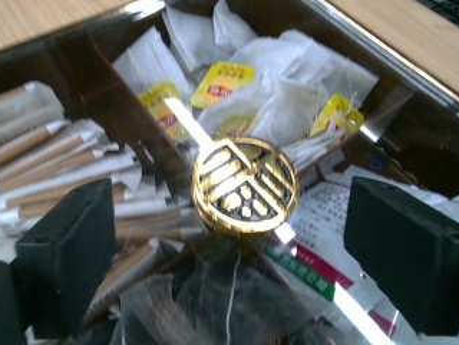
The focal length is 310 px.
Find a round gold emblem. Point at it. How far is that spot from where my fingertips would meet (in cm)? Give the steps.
Where the fingertips would meet: pixel (227, 190), depth ≈ 11.2 cm
Round gold emblem: pixel (244, 186), depth ≈ 9.4 cm
Forward = object depth - fingertip depth = 9.4 - 11.2 = -1.8 cm
Right of the fingertips ≈ 0.4 cm
Down from the fingertips ≈ -0.2 cm
Straight-line distance = sqrt(forward^2 + right^2 + down^2) = sqrt((-1.8)^2 + 0.4^2 + (-0.2)^2) = 1.9 cm
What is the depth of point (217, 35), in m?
0.187
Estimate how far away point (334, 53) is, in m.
0.180
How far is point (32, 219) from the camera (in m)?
0.122
